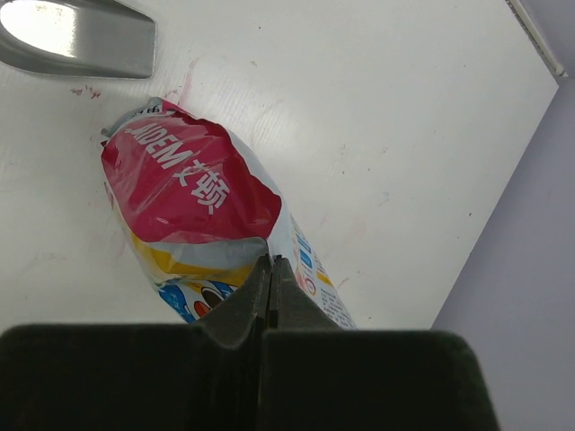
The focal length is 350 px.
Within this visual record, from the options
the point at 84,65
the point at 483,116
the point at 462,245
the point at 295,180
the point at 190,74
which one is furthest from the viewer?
the point at 462,245

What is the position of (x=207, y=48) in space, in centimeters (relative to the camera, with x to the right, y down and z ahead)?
(-9.0, -18.5, 37.9)

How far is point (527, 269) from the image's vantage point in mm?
738

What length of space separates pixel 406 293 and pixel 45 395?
2.486 feet

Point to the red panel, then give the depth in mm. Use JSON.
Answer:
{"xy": [193, 184], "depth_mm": 209}

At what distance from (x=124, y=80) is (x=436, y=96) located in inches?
18.51

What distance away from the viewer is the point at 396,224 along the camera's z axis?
636 millimetres

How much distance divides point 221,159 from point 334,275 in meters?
0.424

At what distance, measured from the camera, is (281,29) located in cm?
41.2

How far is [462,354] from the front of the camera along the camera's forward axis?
33 mm

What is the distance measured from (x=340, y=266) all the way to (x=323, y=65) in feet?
1.039

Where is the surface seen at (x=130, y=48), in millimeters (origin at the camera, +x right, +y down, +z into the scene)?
(-153, -165, 335)

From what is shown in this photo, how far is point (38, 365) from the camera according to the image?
0.031 metres

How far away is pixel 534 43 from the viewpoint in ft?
2.172

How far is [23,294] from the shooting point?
0.371m

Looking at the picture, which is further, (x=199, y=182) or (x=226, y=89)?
(x=226, y=89)

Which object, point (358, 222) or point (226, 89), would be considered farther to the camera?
point (358, 222)

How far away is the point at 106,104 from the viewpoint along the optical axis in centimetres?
34.9
